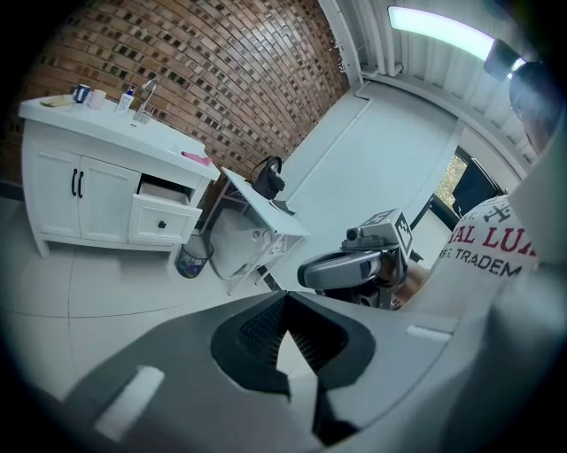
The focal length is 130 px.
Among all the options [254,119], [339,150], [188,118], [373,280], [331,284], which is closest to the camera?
[331,284]

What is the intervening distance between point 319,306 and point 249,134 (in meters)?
1.478

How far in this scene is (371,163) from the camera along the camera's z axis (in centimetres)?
120.7

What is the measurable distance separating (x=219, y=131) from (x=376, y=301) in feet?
4.559

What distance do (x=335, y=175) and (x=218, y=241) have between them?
52.58 inches

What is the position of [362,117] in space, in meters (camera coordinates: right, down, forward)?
(1.014, -1.409, 1.332)

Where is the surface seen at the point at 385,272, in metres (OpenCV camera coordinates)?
(0.136, 0.067, 0.152)

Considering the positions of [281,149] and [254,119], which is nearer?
[254,119]

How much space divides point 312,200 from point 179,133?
1344 mm

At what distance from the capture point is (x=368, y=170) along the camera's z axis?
121.3 centimetres

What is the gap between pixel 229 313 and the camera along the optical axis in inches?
2.44

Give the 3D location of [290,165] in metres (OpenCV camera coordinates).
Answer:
(0.060, -0.770, 1.650)

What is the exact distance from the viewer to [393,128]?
1137mm

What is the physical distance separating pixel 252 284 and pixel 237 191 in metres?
0.948

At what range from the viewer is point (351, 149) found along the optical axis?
133.1 centimetres

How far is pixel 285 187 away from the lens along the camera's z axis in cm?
159.9

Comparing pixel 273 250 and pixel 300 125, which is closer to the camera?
pixel 273 250

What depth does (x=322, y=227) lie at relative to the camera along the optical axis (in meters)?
1.302

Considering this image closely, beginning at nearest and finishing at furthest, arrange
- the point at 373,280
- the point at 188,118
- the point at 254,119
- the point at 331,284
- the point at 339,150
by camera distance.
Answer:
the point at 331,284 < the point at 373,280 < the point at 188,118 < the point at 254,119 < the point at 339,150

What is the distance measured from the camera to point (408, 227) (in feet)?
0.563

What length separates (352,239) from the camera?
211 mm

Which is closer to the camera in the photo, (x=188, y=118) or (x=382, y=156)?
(x=188, y=118)

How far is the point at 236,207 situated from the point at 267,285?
36.63 inches
